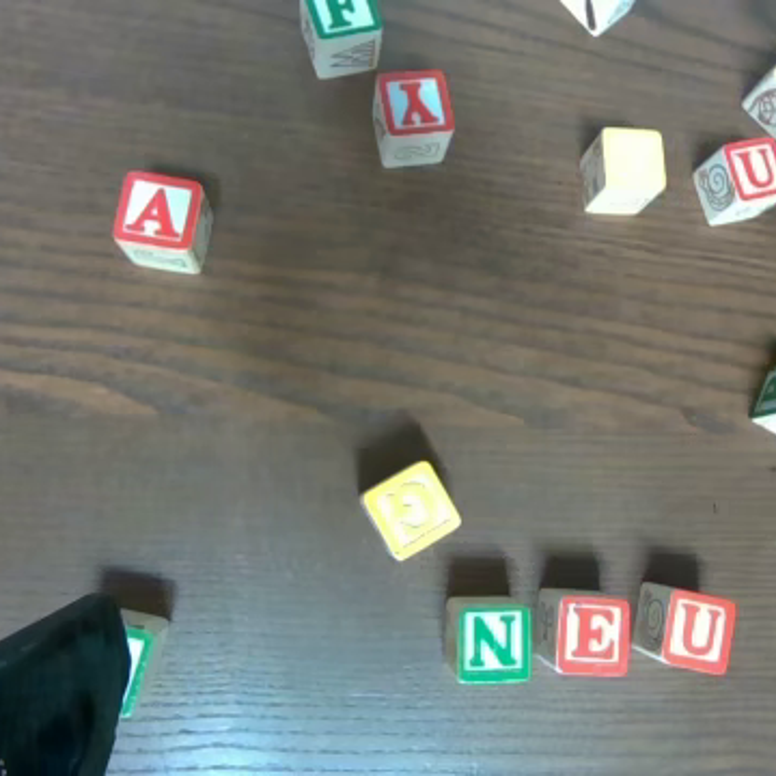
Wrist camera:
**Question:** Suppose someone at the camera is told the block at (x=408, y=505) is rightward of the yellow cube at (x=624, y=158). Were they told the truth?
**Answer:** no

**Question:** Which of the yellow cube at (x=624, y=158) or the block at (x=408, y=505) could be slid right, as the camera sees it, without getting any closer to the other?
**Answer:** the yellow cube

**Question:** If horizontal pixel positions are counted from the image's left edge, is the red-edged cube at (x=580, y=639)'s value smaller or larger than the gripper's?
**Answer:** larger

